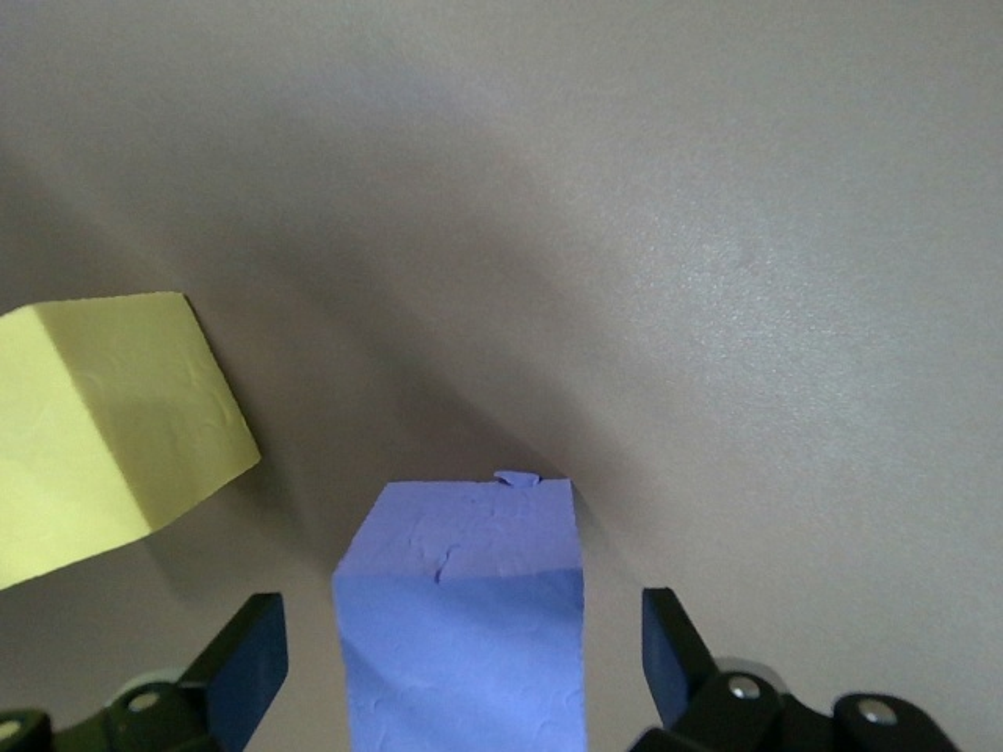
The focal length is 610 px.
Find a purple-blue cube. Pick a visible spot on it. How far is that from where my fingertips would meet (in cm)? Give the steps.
Where the fingertips would meet: pixel (465, 599), depth: about 16.4 cm
Purple-blue cube: pixel (461, 586), depth: about 13.6 cm
Ahead = object depth - fingertip depth = 13.6 - 16.4 = -2.8 cm
Right of the fingertips: about 0.1 cm
Down from the fingertips: about -1.3 cm
Distance = sqrt(ahead^2 + right^2 + down^2) = sqrt((-2.8)^2 + 0.1^2 + (-1.3)^2) = 3.1 cm
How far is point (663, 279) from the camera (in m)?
0.18
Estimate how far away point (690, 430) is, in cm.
18.9
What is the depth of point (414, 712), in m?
0.14
